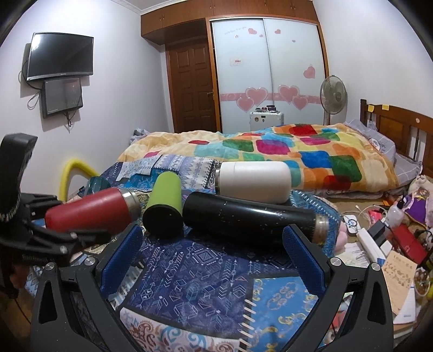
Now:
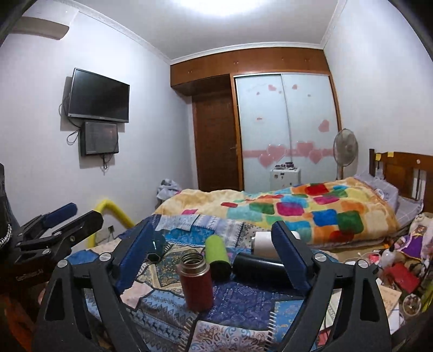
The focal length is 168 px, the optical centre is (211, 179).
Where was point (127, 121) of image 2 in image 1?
[91, 73]
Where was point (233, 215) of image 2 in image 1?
[202, 152]
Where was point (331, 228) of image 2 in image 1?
[324, 172]
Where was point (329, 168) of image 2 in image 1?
[315, 114]
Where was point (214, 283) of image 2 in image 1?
[157, 242]
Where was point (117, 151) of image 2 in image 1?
[81, 105]
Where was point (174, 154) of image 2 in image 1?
[146, 103]
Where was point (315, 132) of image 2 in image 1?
[299, 77]
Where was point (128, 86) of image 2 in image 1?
[91, 38]
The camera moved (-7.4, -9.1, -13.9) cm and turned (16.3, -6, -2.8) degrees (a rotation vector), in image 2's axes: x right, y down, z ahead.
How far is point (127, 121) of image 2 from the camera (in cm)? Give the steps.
Match in image 1: (91, 73)
Lens distortion: too large to triangulate
Depth ~ 146.8 cm
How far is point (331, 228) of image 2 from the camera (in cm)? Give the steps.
Match in image 1: (324, 172)
Lens distortion: too large to triangulate
Depth ~ 63.4 cm
